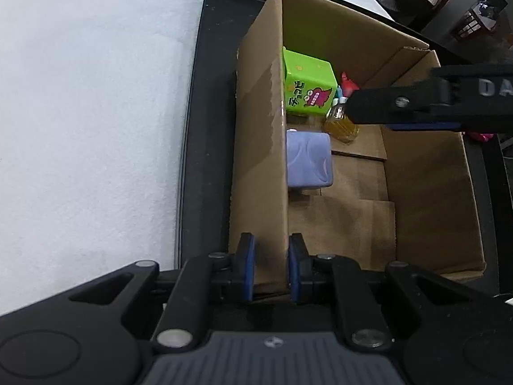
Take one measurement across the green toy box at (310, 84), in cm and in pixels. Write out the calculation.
Physical size ≈ 4.6 cm
Edge pixels: (310, 56), (310, 114)
Size in pixels = 114 − 56 = 58 px
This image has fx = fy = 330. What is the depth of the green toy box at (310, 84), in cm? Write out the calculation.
Distance = focal length × physical size ÷ size in pixels = 330 × 4.6 ÷ 58 = 26.2 cm
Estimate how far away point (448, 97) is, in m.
0.11
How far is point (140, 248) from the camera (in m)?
0.20
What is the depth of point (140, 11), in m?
0.28
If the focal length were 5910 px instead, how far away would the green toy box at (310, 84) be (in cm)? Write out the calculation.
Distance = focal length × physical size ÷ size in pixels = 5910 × 4.6 ÷ 58 = 468.7 cm
